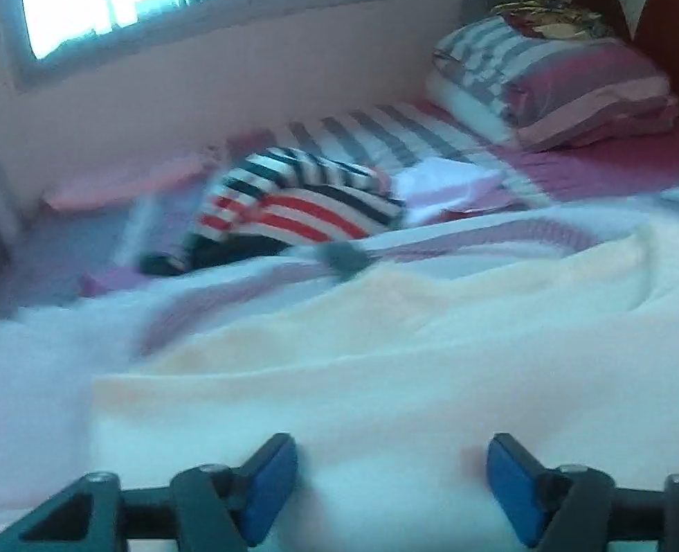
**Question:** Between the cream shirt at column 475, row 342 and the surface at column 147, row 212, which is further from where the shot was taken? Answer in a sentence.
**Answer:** Comparing the cream shirt at column 475, row 342 and the surface at column 147, row 212, the more distant object is the surface at column 147, row 212.

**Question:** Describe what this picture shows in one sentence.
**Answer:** A gripper's two blue-padded fingers are in front of a pale cream cloth, with a bed behind it holding striped fabric and pillows beneath a bright window.

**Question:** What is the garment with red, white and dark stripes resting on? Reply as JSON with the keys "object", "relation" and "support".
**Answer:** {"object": "striped garment", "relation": "on", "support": "bed"}

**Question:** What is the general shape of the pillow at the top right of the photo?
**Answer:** roughly rectangular, puffy

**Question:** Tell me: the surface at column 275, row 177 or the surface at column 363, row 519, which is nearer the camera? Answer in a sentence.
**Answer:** Between the surface at column 275, row 177 and the surface at column 363, row 519, the one closer to the camera is the surface at column 363, row 519.

